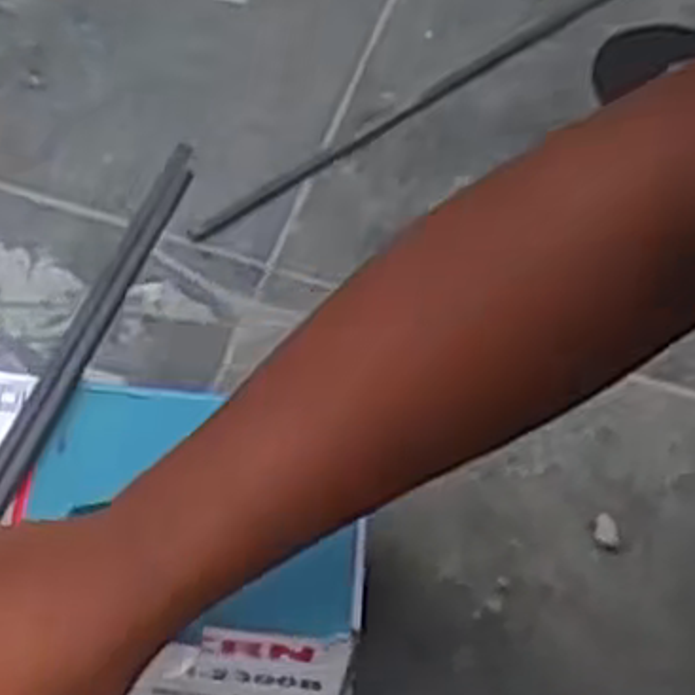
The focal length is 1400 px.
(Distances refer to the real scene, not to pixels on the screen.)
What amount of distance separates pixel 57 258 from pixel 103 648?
367 millimetres

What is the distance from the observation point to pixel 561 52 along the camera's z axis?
100.1cm

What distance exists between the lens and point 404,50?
98.4 cm

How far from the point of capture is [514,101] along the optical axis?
0.961 metres

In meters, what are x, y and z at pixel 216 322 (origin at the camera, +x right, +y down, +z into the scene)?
(-0.075, -0.014, 0.801)

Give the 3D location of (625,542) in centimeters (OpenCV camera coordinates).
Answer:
(14.3, 10.1, 75.7)

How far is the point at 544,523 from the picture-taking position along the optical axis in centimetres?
75.3

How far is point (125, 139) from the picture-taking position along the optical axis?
2.899 feet

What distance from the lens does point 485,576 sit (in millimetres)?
731

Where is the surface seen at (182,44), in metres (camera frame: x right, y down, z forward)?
(-0.115, -0.212, 0.972)

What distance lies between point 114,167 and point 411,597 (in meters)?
0.341

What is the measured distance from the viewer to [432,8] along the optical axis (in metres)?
1.015

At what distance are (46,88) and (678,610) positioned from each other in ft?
1.676

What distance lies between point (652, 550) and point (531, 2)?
442 mm

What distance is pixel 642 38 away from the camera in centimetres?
87.2

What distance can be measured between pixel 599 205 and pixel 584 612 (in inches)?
13.89

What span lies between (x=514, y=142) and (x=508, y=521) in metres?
0.295

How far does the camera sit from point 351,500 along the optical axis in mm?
489
